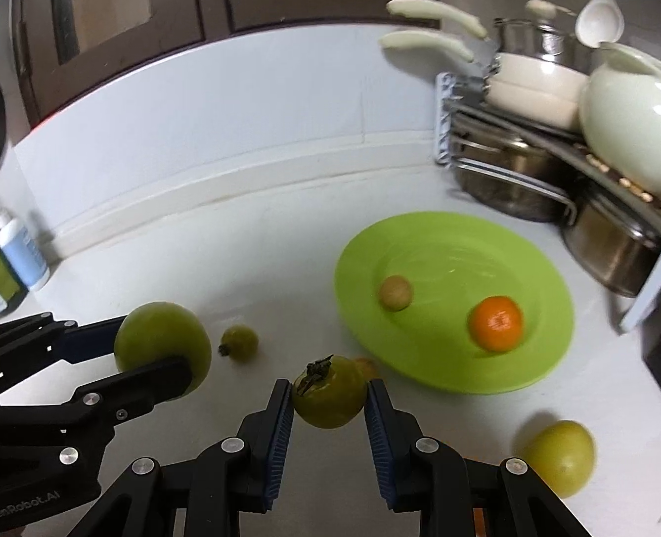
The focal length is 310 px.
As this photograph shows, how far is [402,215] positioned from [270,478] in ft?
0.988

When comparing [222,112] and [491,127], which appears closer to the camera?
[491,127]

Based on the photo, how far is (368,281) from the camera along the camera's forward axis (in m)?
0.261

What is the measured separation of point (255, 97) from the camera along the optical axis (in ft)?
1.256

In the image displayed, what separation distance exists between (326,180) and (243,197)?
0.428 feet

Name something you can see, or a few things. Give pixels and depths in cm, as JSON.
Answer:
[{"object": "small tan fruit", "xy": [395, 291], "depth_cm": 23.2}, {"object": "small green fruit", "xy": [239, 342], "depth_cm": 21.2}, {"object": "green plate", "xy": [463, 242], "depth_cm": 30.6}, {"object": "yellow-green fruit", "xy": [562, 457], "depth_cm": 10.2}, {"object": "dry stem", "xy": [318, 370], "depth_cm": 10.4}]

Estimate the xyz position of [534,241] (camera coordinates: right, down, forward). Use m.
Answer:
(0.252, -0.042, 0.318)

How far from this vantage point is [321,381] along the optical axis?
10.2 centimetres

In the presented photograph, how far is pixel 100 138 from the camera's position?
1.120 feet

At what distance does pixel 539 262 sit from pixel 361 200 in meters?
0.239

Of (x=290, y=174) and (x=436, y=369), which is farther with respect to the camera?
(x=290, y=174)

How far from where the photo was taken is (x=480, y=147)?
0.329 m

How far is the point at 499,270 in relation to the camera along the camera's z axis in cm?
27.3

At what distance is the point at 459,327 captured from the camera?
226 millimetres

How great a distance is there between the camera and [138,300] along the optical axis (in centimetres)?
29.3

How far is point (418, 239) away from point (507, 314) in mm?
143

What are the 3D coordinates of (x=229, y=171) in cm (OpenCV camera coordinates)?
(-15.1, -15.0, 43.1)

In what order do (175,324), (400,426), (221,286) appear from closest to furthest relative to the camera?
(400,426) < (175,324) < (221,286)
